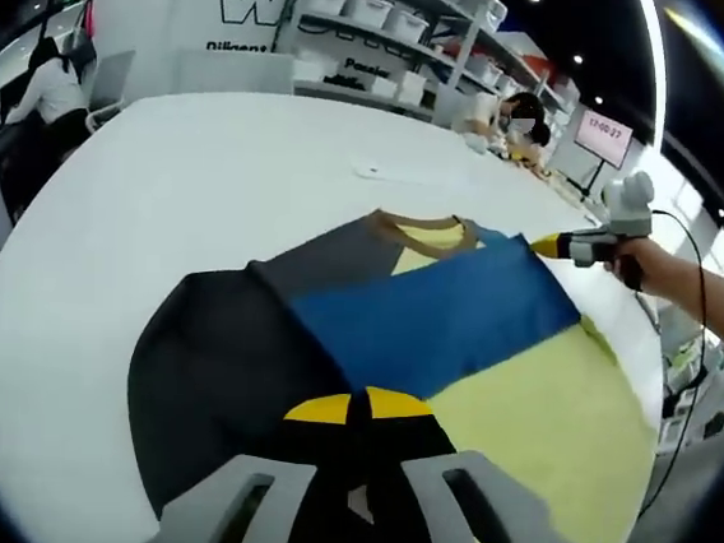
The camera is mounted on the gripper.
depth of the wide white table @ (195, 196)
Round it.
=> ~21 centimeters
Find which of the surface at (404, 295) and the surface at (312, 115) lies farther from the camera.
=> the surface at (312, 115)
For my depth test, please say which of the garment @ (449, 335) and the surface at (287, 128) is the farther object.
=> the surface at (287, 128)
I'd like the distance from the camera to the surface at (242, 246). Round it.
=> ~19 centimeters
